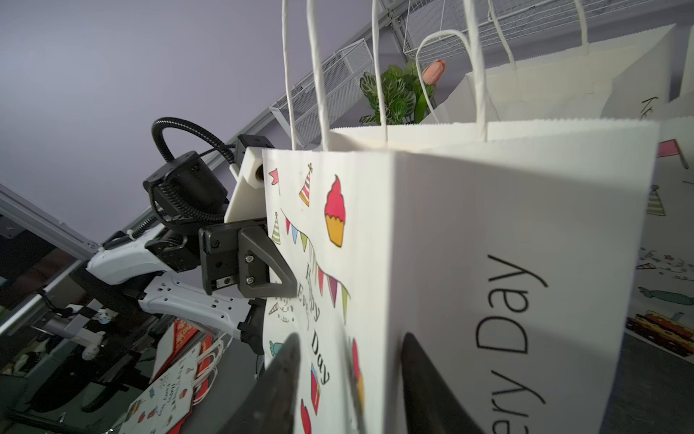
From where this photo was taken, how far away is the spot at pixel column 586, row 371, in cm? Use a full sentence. The picture puts the spot at pixel column 586, row 371 at a depth of 9.4 cm.
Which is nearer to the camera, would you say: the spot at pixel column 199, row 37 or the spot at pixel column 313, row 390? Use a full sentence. Weighing the spot at pixel column 199, row 37 against the spot at pixel column 313, row 390 for camera distance, the nearer is the spot at pixel column 313, row 390.
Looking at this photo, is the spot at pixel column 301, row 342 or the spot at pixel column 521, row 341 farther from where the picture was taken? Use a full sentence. Between the spot at pixel column 301, row 342 and the spot at pixel column 521, row 341, the greater distance from the camera belongs to the spot at pixel column 301, row 342.
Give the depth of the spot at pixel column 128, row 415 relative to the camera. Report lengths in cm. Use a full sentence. The camera is separated from the spot at pixel column 128, row 415 by 72.4 cm.
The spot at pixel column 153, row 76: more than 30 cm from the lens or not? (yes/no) Yes
